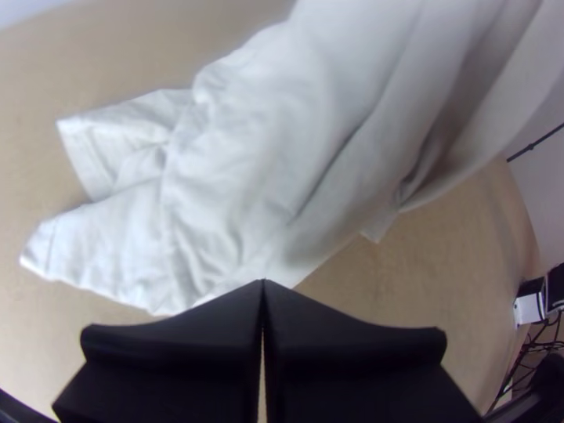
**the point at (408, 315) vs the point at (120, 86), which is further away**
I think the point at (408, 315).

**which one is more distant the point at (114, 272) or the point at (405, 252)**
Farther: the point at (405, 252)

**How far apart are the point at (120, 86) and the point at (389, 317) in real space, point to point? I need it in inches.**
12.3 inches

**Range to the point at (93, 93)? I need it in inches.**
Somewhere near 7.0 inches.

**distance the point at (408, 315) and the point at (405, 252)
I need it in inches.**
Looks like 2.4 inches.

**Estimate the real-world distance between the point at (94, 101) and the point at (93, 93). I need it in inches.**
Straight line: 0.4 inches.

**How far does the point at (94, 101) lie from the point of view of this shot? I need it in inches.**
Its depth is about 6.9 inches.

